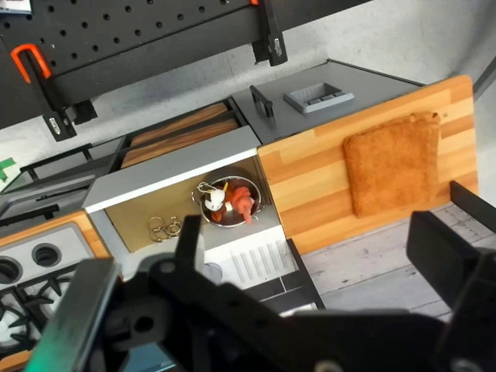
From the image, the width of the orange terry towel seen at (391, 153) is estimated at 15.9 centimeters.
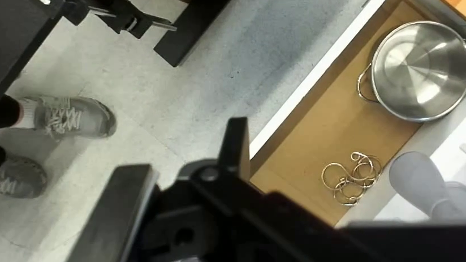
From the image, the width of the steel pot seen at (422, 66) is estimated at 11.9 centimeters.
